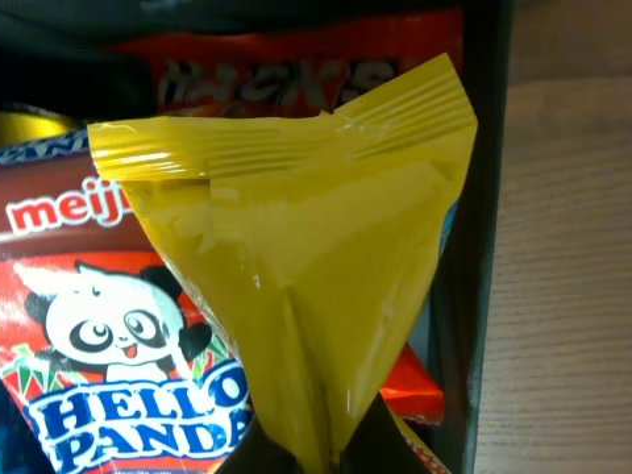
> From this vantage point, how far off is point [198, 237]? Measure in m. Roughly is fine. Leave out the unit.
0.08
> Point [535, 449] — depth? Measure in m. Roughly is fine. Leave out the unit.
0.19
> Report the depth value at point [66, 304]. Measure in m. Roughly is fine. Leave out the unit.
0.09
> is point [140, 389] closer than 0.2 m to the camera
Yes
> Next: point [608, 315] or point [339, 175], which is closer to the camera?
point [339, 175]
